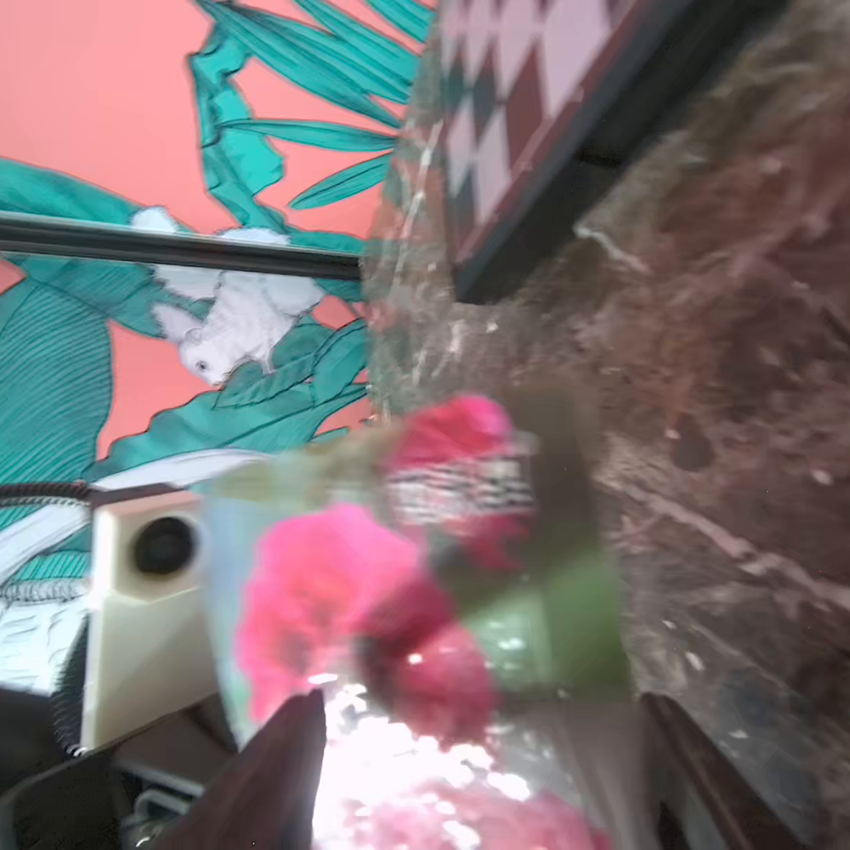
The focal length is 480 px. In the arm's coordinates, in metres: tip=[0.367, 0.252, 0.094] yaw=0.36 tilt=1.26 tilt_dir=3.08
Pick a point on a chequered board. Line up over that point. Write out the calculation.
Chequered board: at (518, 48)
Going straight down, the gripper lands at: (772, 644)
Error right in the picture: about -0.078 m
Error up in the picture: about 0.176 m
Picture right, in the arm's axes = (cos(yaw), sin(yaw)) = (cos(0.36), sin(0.36)) = (0.936, 0.352)
Picture up, in the arm's axes = (-sin(yaw), cos(yaw)) = (-0.352, 0.936)
Move = error right * picture right + error up * picture up = -0.078 * (0.936, 0.352) + 0.176 * (-0.352, 0.936) = (-0.135, 0.137) m
Target = tip + move = (0.367, 0.252) + (-0.135, 0.137) = (0.232, 0.389) m
Distance to move = sqrt((-0.135)^2 + 0.137^2) = 0.192 m
Lined up to begin with (within 0.02 m)? 0.192 >= 0.02, so no
